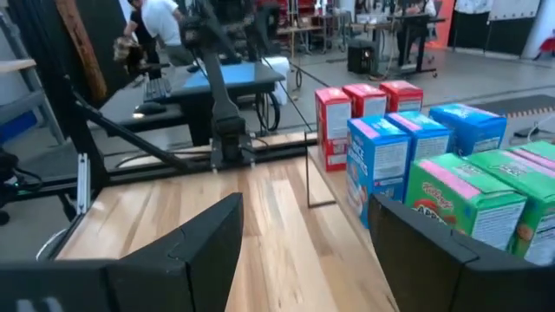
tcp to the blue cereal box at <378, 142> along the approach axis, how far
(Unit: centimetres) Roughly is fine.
18 centimetres
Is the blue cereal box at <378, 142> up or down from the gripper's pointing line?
Down
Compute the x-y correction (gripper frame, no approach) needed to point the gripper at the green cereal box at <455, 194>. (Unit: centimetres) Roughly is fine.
Right by 12 centimetres, down by 4 centimetres
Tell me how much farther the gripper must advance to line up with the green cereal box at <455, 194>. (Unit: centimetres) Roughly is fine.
9 centimetres
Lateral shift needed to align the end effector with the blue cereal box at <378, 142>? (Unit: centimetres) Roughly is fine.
Right by 9 centimetres
